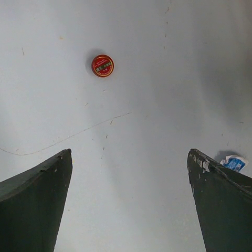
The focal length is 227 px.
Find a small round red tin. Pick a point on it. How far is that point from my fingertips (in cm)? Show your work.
Where the fingertips would meet: pixel (128, 155), depth ≈ 14.9 cm
Small round red tin: pixel (103, 65), depth ≈ 26.4 cm
Forward = object depth − fingertip depth = 26.4 − 14.9 = 11.5 cm
Right of the fingertips ≈ -3.1 cm
Down from the fingertips ≈ -9.0 cm
Distance = √(forward² + right² + down²) = √(11.5² + (-3.1)² + (-9.0)²) = 14.9 cm
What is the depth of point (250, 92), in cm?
32.9
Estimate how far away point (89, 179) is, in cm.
28.7
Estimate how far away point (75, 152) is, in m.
0.278
